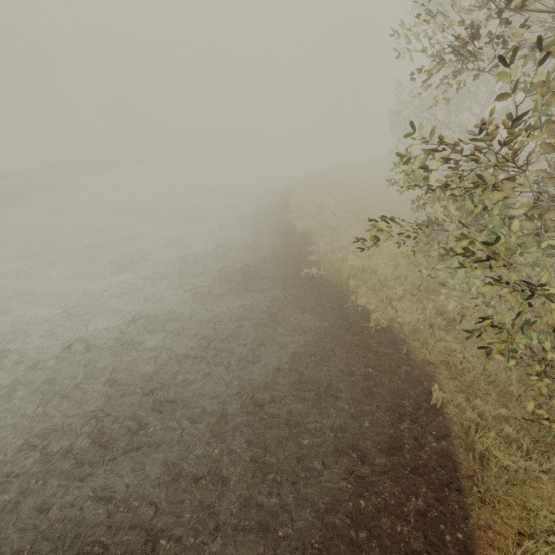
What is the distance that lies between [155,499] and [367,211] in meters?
13.0

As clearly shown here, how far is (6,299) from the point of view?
9.32 meters

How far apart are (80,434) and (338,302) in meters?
6.61

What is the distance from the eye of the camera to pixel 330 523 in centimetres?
388

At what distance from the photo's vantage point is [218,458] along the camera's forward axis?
4.70 metres

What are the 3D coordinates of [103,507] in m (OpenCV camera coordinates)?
(-2.62, 3.47, 4.18)

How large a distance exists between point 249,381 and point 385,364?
3.02 metres

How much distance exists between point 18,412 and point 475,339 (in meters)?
10.1

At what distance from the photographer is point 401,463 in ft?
14.6

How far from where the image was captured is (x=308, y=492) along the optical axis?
4199mm

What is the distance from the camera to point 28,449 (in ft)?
16.4

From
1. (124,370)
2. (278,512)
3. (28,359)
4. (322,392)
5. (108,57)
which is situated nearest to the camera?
(278,512)

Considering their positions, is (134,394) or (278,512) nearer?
(278,512)

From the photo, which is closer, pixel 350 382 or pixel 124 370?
pixel 350 382

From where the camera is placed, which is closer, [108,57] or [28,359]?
[28,359]

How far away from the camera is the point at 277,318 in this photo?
25.2ft

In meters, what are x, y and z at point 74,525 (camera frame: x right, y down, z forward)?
(-2.94, 3.59, 4.01)

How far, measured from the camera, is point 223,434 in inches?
199

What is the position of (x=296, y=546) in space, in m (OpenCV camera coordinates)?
(0.25, 3.59, 3.70)

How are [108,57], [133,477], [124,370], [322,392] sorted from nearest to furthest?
[133,477] → [322,392] → [124,370] → [108,57]
